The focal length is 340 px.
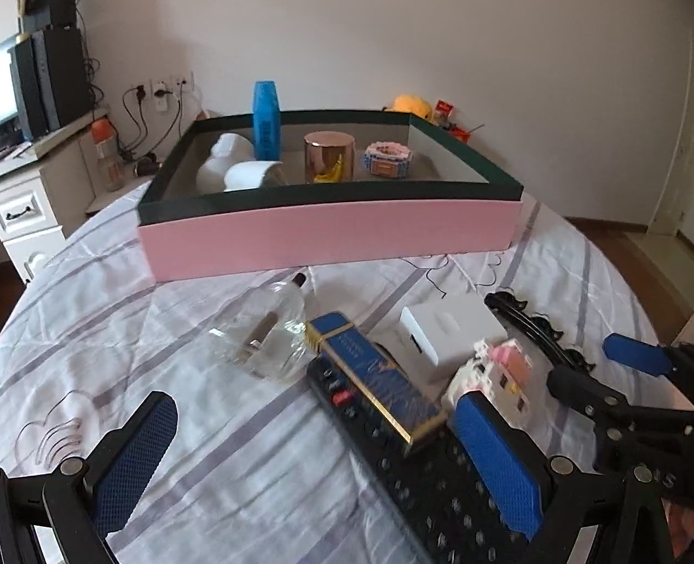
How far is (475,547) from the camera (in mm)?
88

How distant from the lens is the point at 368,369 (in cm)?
13.8

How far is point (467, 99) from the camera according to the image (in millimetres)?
1277

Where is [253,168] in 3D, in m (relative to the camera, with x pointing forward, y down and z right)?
(0.223, -0.081, -0.064)

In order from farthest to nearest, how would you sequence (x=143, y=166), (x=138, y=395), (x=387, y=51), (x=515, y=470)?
(x=387, y=51), (x=143, y=166), (x=138, y=395), (x=515, y=470)

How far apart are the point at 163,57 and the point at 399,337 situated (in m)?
1.31

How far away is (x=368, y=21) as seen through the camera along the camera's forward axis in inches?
39.39

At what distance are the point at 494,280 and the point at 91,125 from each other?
1.29m

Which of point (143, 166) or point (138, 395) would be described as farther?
point (143, 166)

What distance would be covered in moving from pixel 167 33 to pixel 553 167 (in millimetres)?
1966

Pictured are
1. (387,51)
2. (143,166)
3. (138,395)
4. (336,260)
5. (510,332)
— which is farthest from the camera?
(387,51)

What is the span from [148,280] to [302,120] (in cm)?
27.1

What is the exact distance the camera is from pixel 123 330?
168mm

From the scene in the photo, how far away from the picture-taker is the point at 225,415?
0.453 ft

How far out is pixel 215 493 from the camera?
0.357 ft

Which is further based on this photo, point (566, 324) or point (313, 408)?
point (566, 324)

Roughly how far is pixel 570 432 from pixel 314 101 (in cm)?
131.8

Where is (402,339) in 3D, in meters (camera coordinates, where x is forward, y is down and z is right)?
(0.183, 0.032, 0.031)

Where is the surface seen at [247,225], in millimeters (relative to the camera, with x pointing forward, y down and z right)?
(199, -35, -60)

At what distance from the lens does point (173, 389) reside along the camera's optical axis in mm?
144

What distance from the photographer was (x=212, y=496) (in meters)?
0.11

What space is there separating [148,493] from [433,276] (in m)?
0.21

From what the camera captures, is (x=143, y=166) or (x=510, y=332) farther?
(x=143, y=166)
